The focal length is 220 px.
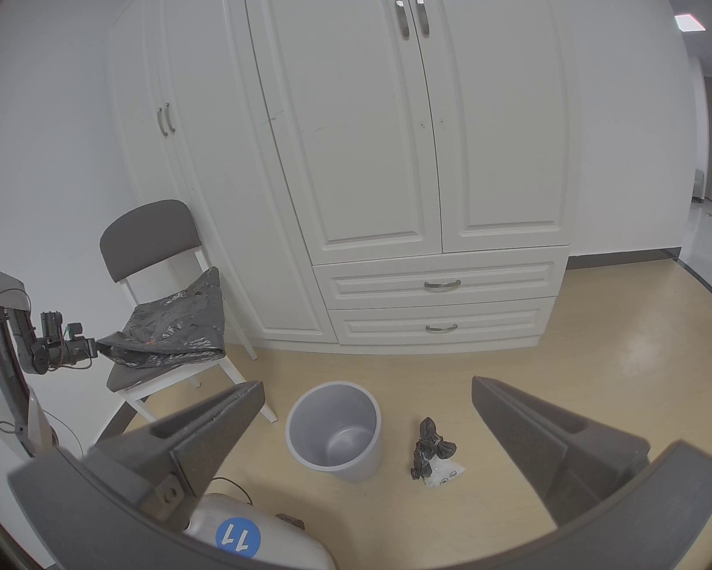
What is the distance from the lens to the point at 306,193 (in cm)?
57.8

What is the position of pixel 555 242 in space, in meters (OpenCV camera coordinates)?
(0.567, -0.112, 0.497)

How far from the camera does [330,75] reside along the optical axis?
15.55 inches

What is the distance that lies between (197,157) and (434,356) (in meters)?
1.11

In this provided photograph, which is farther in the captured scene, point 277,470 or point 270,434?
point 270,434

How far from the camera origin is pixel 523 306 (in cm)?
63.4

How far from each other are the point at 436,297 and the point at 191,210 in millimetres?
909

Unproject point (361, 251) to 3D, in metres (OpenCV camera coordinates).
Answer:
(0.015, -0.098, 0.648)

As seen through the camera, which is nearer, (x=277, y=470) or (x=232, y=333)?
(x=277, y=470)

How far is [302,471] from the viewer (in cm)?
57.2

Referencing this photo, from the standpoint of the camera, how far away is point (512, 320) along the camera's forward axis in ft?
2.22

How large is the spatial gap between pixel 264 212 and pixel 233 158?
0.19m

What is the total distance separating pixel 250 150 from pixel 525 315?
1.01 m

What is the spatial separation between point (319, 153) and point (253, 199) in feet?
0.84

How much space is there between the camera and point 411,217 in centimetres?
56.1

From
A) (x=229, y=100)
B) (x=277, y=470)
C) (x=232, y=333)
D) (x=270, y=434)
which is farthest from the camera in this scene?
(x=232, y=333)

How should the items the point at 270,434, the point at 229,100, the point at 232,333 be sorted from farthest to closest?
the point at 232,333
the point at 270,434
the point at 229,100

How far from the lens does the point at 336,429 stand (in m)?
0.65

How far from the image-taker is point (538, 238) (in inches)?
19.90

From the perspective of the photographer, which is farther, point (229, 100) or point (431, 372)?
point (431, 372)

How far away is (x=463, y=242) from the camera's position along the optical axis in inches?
22.34

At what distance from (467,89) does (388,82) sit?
0.585 feet

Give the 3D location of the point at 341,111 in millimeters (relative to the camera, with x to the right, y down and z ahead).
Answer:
(-37, -406, 443)
